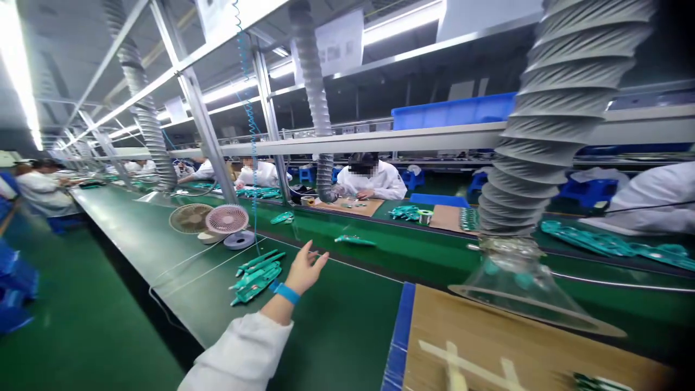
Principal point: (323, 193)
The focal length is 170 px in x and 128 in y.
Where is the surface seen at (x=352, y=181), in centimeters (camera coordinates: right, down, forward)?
(21.8, -12.2, 129.4)

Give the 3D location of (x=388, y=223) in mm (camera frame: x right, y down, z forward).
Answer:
(306, 192, 804)

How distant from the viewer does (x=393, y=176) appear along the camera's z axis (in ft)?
3.954

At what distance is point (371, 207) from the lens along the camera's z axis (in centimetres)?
99.9

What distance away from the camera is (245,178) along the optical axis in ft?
6.328

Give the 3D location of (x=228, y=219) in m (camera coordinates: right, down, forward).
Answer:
(-0.346, 0.128, 0.609)

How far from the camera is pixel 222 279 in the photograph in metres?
0.531

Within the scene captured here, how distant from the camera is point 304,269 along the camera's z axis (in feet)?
1.157

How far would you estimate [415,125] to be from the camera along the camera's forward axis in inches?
16.63

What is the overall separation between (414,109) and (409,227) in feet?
1.969

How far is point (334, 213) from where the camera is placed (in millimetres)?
947

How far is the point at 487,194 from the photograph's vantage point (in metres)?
0.302

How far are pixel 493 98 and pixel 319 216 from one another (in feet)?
2.923

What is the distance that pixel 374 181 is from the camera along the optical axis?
123.4cm
